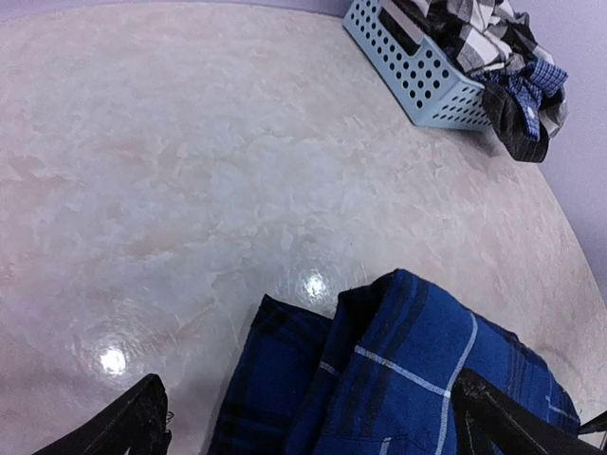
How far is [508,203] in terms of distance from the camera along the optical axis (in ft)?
1.18

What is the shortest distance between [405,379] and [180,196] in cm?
15.9

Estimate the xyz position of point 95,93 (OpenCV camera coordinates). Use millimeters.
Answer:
(-154, -99, 200)

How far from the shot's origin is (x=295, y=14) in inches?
14.26

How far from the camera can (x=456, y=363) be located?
0.450ft

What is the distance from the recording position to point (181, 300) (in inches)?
6.59

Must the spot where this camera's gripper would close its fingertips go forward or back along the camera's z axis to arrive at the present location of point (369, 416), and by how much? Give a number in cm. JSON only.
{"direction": "forward", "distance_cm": 2.2}

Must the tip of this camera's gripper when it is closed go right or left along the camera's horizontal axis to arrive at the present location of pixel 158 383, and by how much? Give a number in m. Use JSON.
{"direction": "left", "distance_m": 0.047}

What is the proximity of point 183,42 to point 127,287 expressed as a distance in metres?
0.23

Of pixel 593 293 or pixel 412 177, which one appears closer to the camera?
pixel 412 177

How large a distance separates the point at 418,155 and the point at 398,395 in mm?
251

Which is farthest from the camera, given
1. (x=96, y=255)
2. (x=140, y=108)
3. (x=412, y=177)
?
(x=412, y=177)

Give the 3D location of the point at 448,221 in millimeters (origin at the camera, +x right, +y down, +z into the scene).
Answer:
(132, -6, 289)

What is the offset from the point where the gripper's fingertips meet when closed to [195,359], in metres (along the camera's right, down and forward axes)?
(-0.057, 0.016, 0.062)

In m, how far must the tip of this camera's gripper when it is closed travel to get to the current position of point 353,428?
0.04

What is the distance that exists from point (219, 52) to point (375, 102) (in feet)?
0.54

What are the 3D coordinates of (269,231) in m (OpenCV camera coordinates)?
(-0.022, 0.002, 0.209)

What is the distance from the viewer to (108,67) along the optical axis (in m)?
0.21

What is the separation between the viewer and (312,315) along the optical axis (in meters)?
0.19

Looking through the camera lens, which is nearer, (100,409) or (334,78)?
(100,409)

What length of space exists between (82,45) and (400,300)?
0.31m

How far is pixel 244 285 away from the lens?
18.6 cm

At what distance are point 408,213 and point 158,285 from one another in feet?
0.65

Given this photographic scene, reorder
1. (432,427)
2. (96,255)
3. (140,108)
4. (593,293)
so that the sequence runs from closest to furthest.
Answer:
(432,427)
(96,255)
(140,108)
(593,293)

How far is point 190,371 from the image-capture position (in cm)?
15.3

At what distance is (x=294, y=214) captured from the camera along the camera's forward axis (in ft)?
0.73

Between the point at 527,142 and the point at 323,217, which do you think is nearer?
the point at 323,217
